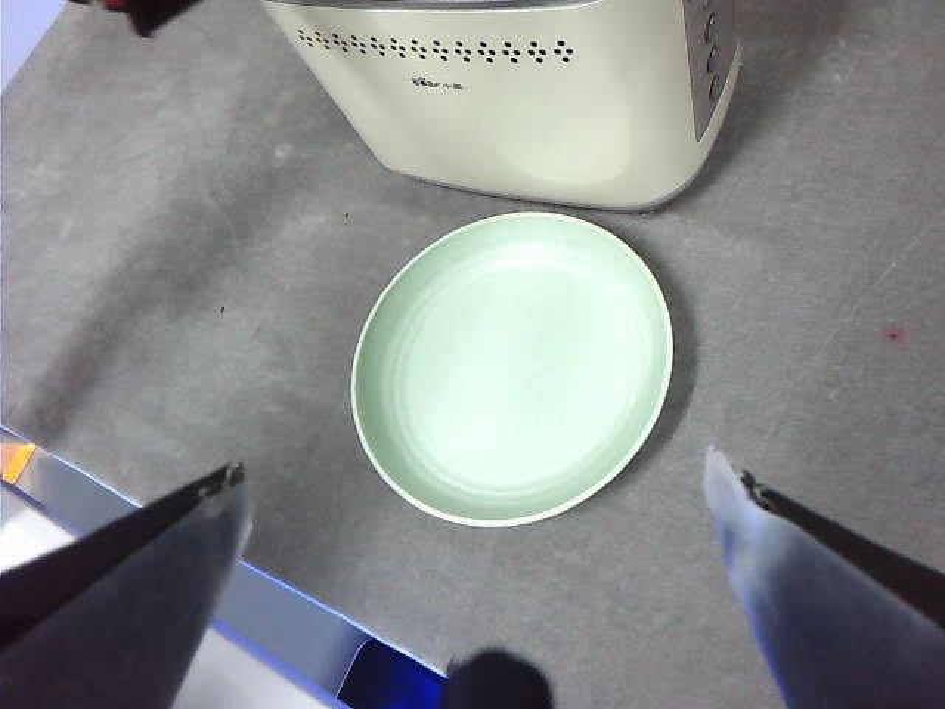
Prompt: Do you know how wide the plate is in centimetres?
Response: 19.4

